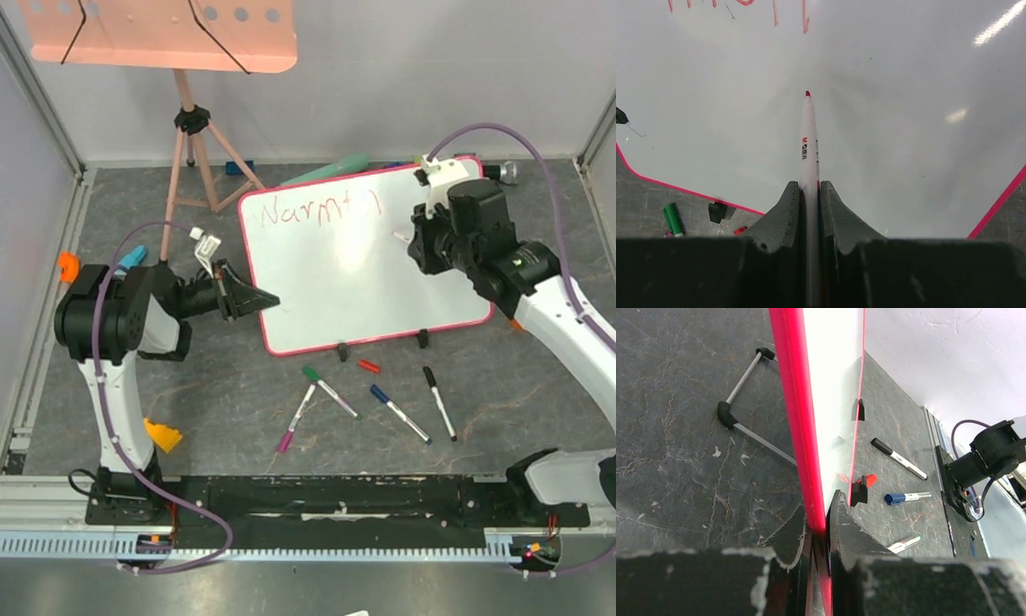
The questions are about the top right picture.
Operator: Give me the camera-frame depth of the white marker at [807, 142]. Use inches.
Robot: 5.9
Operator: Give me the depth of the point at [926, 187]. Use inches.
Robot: 10.3
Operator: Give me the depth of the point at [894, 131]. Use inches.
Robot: 9.2
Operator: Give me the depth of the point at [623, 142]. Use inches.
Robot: 12.5
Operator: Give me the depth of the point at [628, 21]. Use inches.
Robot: 8.7
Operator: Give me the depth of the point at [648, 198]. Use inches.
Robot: 14.7
